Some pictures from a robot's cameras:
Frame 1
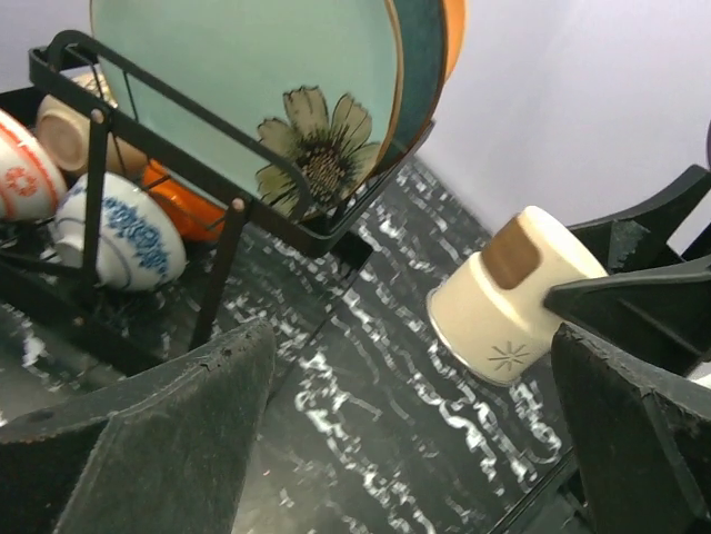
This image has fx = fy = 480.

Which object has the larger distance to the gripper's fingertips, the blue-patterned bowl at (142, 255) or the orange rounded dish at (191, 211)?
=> the orange rounded dish
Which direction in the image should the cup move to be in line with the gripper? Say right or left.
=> right
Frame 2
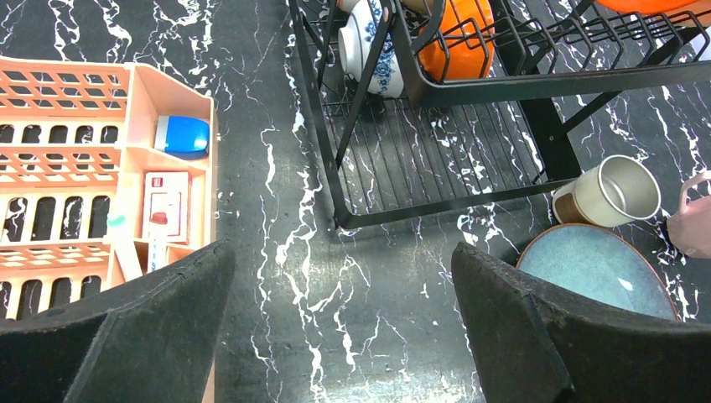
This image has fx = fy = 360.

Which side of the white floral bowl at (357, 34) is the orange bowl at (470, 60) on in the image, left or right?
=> right
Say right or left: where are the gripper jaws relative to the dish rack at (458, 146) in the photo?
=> left
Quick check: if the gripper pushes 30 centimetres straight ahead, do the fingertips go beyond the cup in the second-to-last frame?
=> yep
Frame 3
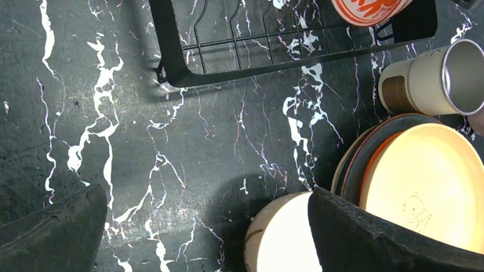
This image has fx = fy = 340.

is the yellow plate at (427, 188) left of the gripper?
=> nope
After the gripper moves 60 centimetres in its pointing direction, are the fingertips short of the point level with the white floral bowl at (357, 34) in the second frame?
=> nope
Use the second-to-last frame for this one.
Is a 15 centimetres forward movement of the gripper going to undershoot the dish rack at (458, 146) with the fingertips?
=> yep
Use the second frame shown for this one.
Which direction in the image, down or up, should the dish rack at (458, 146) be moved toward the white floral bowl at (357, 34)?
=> up
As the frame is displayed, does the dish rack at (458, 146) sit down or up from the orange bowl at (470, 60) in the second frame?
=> down
